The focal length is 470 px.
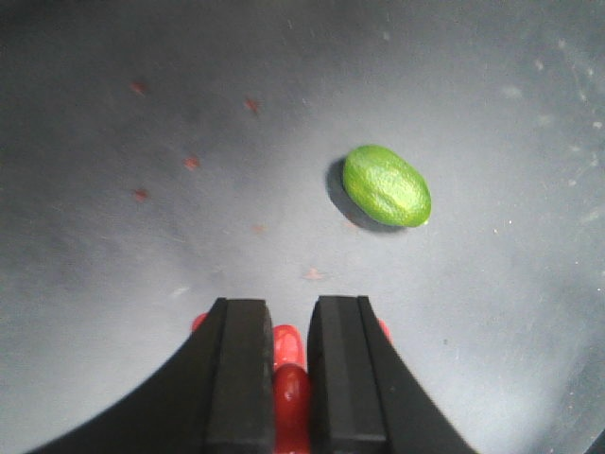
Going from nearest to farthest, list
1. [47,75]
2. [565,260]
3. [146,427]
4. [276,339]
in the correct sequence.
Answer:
[146,427], [276,339], [47,75], [565,260]

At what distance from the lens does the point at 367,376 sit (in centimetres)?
8.3

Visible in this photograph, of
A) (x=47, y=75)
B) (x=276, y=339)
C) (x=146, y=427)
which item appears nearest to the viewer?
(x=146, y=427)

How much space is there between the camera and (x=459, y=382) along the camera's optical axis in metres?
0.391

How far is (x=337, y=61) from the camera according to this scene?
431 millimetres

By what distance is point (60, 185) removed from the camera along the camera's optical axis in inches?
14.54

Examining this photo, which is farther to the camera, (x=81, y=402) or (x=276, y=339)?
(x=81, y=402)

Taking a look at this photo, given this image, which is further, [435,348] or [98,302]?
[435,348]

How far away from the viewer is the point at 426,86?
0.441 meters

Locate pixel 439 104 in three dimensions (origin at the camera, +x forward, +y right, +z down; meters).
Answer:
(0.439, 0.139, -0.095)

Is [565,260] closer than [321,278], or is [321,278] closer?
[321,278]

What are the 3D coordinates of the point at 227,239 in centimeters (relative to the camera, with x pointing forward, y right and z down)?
(38.3, -5.2, 2.8)

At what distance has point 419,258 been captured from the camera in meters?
0.407

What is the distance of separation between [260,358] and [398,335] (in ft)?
1.079

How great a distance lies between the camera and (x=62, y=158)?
37.4 centimetres

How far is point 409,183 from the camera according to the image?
0.367 meters

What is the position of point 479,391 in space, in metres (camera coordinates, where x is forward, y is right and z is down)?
(0.393, 0.158, 0.155)

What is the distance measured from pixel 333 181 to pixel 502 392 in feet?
0.751

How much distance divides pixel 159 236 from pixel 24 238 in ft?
0.325

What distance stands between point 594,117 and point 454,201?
0.178 metres

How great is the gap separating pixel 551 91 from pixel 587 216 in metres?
0.126

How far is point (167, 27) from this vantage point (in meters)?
0.411

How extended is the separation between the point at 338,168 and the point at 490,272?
163 mm
